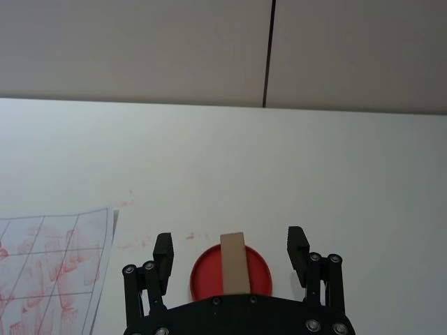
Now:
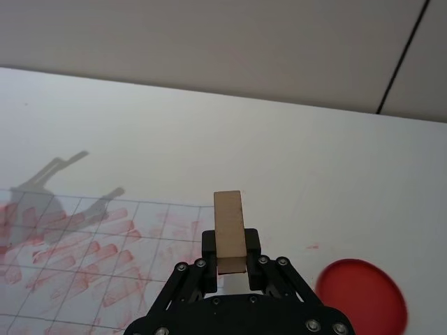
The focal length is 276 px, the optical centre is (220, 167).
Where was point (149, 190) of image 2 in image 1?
[22, 204]
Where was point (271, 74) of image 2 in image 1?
[156, 77]
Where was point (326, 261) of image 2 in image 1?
[202, 249]
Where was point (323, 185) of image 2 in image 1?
[204, 177]
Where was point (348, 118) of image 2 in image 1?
[231, 113]
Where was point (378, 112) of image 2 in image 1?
[263, 105]
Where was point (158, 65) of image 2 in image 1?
[41, 76]
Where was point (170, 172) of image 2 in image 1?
[48, 183]
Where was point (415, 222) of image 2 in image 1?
[285, 200]
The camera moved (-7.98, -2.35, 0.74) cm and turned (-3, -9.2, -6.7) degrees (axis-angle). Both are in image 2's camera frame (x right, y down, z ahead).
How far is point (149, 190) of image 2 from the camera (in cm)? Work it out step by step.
Match in image 1: (22, 204)
Lens distortion: small
With the camera's turn undone = (22, 204) rotated by (3, 9.2, 6.7) degrees = (81, 168)
Shift in x = 81 - 149 = -68 px
Pixels from centre = 81 - 220 = -139 px
Depth = (focal length * move right - pixels from centre * move ahead) / shift = (276 * (-7.98) - (-139) * 0.74) / (-68) = (-2202.48 - (-102.86)) / (-68) = -2099.62 / (-68) = 30.9 cm
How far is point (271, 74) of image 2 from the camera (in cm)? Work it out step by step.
Match in image 1: (156, 77)
Lens distortion: small
With the camera's turn undone = (156, 77) rotated by (3, 9.2, 6.7) degrees = (212, 58)
Shift in x = 212 - 271 = -59 px
Pixels from centre = 212 - 220 = -8 px
Depth = (focal length * move right - pixels from centre * move ahead) / shift = (276 * (-7.98) - (-8) * 0.74) / (-59) = (-2202.48 - (-5.92)) / (-59) = -2196.56 / (-59) = 37.2 cm
